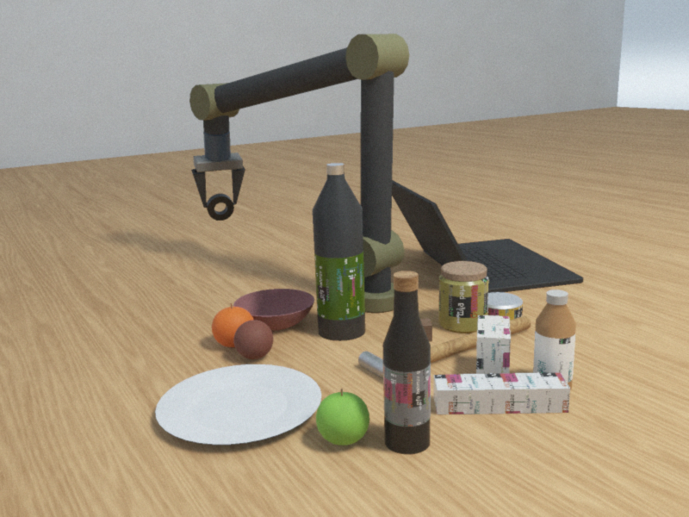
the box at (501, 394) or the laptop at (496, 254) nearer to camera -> the box
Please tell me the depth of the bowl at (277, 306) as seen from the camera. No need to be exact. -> 1.4m
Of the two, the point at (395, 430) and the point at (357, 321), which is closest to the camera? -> the point at (395, 430)
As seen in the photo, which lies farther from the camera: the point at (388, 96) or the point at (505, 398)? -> the point at (388, 96)
